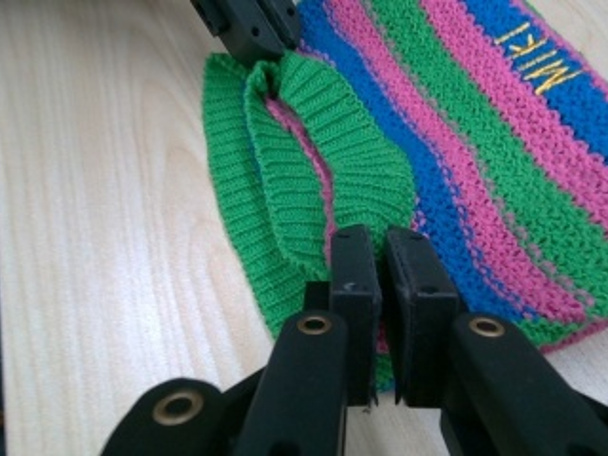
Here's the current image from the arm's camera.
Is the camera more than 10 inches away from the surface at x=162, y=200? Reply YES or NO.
NO

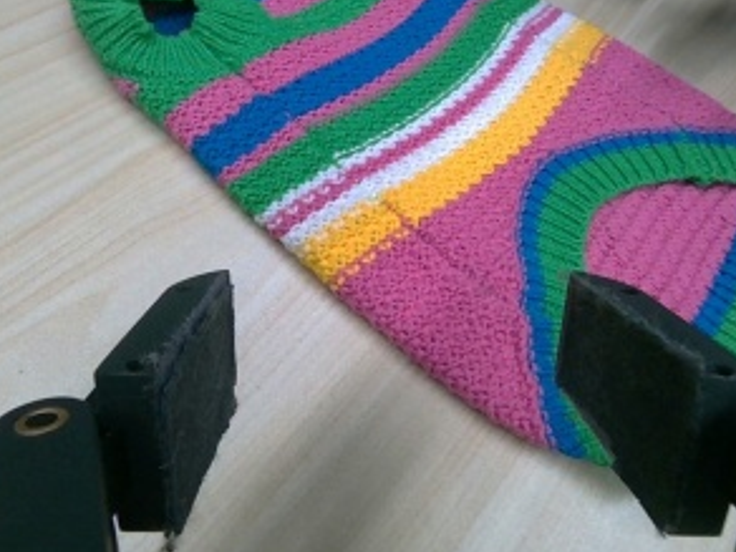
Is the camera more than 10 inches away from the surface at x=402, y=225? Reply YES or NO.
NO

